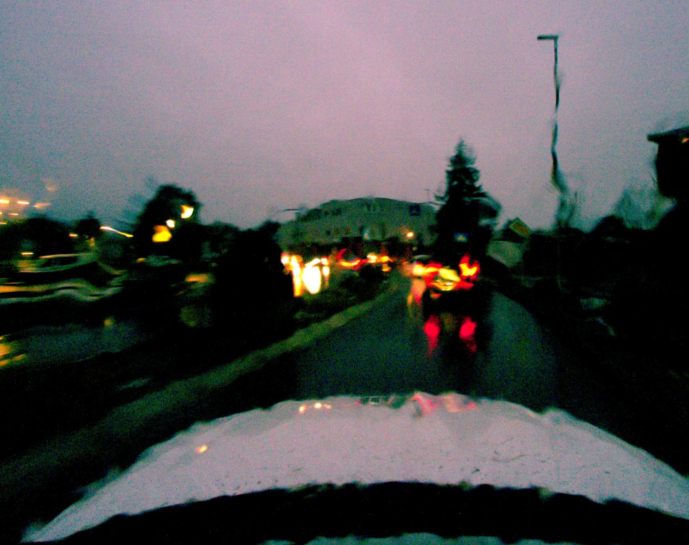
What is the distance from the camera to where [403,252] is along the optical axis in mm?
65606

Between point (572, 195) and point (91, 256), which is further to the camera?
point (91, 256)

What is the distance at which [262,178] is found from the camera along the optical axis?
113 ft

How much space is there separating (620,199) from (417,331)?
9565mm

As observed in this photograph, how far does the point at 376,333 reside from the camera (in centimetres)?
2964

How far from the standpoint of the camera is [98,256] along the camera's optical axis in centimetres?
3611

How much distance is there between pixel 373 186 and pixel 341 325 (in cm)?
2222

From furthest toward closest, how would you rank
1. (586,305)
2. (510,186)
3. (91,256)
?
(91,256) → (510,186) → (586,305)

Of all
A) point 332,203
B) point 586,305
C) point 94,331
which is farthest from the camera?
point 332,203

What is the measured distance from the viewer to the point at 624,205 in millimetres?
11784

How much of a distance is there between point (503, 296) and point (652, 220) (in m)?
6.44

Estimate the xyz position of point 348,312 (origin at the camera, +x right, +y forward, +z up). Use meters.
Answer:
(0.15, 9.60, -0.97)

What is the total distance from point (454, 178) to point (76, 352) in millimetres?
41350

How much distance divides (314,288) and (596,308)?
767 cm

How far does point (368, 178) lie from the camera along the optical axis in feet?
95.8

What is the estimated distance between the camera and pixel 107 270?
45.4 ft

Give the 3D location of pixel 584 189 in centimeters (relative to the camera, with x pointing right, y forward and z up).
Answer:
(953, 1394, 324)

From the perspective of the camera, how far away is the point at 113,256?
24862 millimetres

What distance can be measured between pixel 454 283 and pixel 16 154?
10981 mm

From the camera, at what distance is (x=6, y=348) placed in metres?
3.91

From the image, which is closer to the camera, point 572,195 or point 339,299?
point 339,299

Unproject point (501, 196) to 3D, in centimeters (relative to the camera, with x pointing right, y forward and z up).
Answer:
(683, 1567, 326)

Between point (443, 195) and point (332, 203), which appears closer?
point (443, 195)
